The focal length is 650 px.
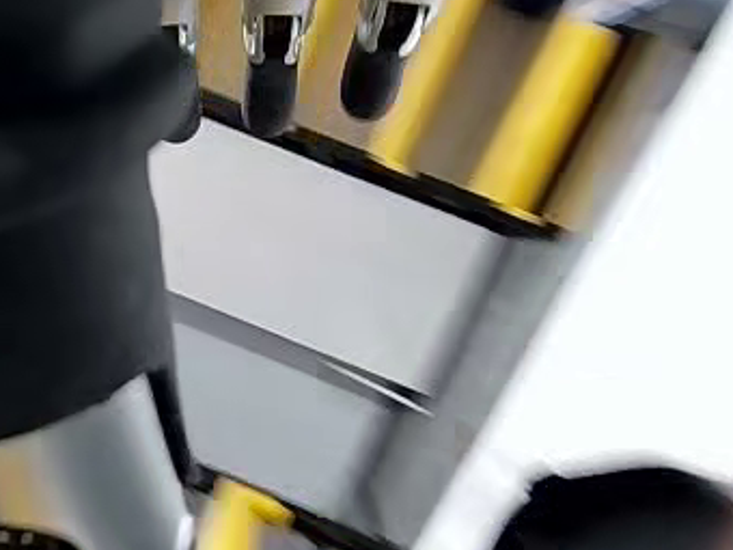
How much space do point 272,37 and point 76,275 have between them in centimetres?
11.6

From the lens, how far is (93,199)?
57 millimetres

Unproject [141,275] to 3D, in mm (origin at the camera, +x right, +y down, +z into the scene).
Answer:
(-23, 0, 65)

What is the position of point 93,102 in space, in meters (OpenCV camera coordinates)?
(-0.023, -0.015, 0.052)

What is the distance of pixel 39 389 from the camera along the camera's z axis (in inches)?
2.38

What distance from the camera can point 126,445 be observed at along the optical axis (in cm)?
7.2

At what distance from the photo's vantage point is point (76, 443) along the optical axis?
0.066 m

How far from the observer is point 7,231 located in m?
0.052

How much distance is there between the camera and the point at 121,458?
0.235ft

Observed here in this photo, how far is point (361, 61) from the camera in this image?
16.3 centimetres

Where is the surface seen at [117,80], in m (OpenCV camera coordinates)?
(-0.022, -0.017, 0.054)

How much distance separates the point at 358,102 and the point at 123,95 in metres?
0.128

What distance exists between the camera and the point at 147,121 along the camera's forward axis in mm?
58

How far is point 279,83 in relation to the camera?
176 millimetres
